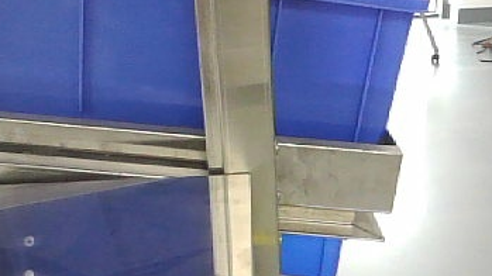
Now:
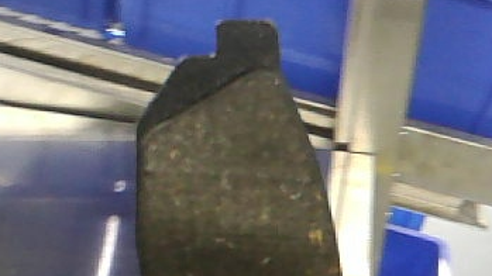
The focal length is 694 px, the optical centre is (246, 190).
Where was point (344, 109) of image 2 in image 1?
[213, 132]
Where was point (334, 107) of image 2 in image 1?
[204, 135]
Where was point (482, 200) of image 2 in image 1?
[374, 209]
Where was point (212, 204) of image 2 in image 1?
moved
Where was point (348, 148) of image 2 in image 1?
[224, 171]
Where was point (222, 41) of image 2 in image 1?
moved
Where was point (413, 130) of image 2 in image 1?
[287, 145]
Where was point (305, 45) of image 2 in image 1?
[163, 80]
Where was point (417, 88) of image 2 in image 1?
[286, 106]
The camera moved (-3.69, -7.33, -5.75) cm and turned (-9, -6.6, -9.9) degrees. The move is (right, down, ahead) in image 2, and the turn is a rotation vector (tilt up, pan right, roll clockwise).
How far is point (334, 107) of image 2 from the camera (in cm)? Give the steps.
Match in image 1: (204, 135)
Lens distortion: small
With the camera's turn undone = (204, 135) rotated by (9, 6.6, 9.9) degrees = (304, 24)
Shift in y = 24 - 107 = -83 px
Pixels from centre = 24 - 190 = -166 px
Depth = (focal length × move down - pixels from centre × move ahead) / shift = (694 × (-7.33) - (-166) × (-5.75)) / (-83) = (-5087.02 - 954.5) / (-83) = -6041.52 / (-83) = 72.8 cm
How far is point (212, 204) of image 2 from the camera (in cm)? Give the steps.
Match in image 1: it moved, so can't triangulate
Depth ≈ 11.3 cm
